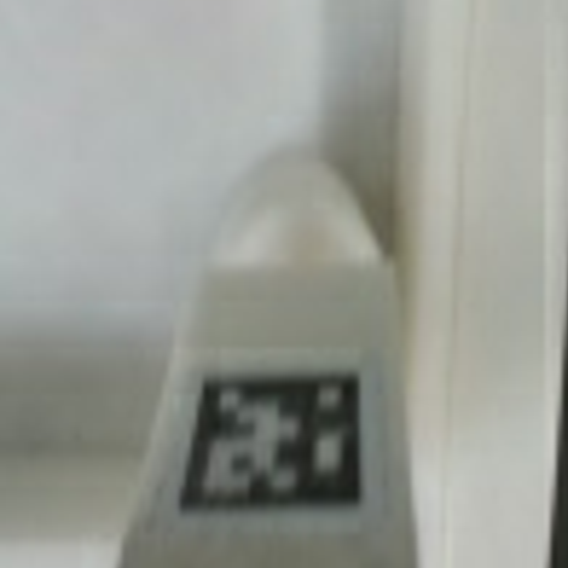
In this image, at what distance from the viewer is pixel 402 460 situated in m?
0.10

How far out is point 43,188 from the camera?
0.17 metres

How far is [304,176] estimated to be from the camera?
6.44 inches

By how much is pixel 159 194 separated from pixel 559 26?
0.246 feet

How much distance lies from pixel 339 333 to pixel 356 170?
57mm

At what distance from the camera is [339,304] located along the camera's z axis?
129mm

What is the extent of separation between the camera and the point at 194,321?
128mm

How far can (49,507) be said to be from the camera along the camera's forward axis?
164mm

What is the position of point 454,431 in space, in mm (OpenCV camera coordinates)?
(30, 15, 158)

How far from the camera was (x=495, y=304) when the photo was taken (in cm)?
15.6

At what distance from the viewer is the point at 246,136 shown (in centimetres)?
17.5

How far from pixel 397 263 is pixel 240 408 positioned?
2.61 inches

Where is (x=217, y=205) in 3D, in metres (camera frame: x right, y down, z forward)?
(-0.013, -0.008, 0.176)

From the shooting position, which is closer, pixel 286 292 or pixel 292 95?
pixel 286 292

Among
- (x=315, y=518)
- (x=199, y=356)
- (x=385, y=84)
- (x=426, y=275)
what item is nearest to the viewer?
(x=315, y=518)

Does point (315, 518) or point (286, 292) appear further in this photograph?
point (286, 292)

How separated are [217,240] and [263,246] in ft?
0.08

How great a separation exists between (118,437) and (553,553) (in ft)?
0.30

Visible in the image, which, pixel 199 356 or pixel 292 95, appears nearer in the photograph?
pixel 199 356

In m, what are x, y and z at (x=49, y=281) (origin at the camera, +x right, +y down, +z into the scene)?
(-0.043, 0.000, 0.175)

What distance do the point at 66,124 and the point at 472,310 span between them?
7.6 centimetres

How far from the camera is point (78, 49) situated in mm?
171

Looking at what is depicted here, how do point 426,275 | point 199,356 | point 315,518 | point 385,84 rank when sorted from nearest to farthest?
point 315,518
point 199,356
point 426,275
point 385,84
